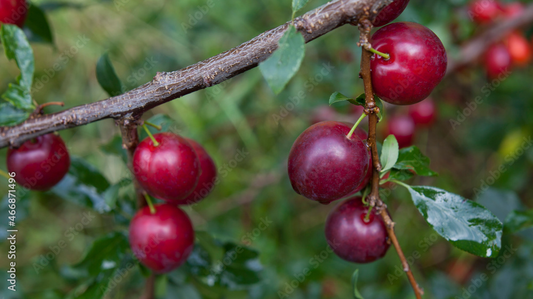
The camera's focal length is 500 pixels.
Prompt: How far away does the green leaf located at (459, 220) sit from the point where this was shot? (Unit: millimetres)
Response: It's about 195 millimetres away.

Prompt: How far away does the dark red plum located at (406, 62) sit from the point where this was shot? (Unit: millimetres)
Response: It's about 170 millimetres away.

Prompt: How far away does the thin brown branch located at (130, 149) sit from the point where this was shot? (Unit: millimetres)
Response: It's about 220 millimetres away.

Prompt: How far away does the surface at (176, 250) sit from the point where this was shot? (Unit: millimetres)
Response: It's about 234 millimetres away.

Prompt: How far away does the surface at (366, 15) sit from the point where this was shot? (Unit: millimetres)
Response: It's about 166 millimetres away.

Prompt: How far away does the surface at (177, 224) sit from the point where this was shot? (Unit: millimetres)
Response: It's about 235 millimetres away.

